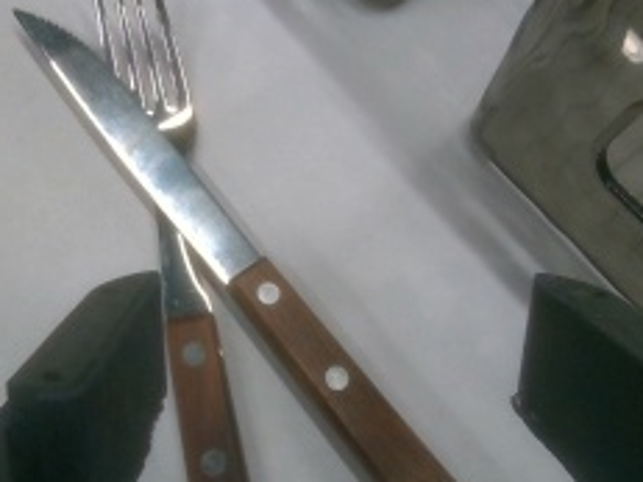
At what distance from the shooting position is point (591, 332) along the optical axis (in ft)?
0.263

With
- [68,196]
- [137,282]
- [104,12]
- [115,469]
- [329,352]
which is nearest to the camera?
[115,469]

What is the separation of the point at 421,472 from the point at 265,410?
4.2cm

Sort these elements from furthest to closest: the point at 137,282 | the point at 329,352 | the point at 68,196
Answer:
the point at 68,196
the point at 329,352
the point at 137,282

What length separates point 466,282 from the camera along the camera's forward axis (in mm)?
170

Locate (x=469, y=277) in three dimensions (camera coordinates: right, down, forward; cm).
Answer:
(4.1, 1.0, 17.1)

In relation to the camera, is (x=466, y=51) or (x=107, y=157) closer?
(x=107, y=157)

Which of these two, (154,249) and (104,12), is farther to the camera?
(104,12)

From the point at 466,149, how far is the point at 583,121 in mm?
45

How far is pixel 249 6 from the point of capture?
19.5cm

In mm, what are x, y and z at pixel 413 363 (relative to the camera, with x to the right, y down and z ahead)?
(24, 33, 162)

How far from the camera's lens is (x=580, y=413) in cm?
8.3

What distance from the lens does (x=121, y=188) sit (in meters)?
0.173

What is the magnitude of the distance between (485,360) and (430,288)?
0.080ft

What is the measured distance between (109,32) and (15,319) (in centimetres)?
9.3

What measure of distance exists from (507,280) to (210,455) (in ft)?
0.306

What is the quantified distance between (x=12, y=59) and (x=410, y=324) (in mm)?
144

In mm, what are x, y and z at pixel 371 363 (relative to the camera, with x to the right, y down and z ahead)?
(13, 33, 161)

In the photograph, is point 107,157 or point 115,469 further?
point 107,157

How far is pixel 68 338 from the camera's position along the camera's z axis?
0.249 feet

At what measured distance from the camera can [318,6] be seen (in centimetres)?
19.7

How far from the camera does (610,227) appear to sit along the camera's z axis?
156 millimetres

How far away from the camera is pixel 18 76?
18.2 centimetres
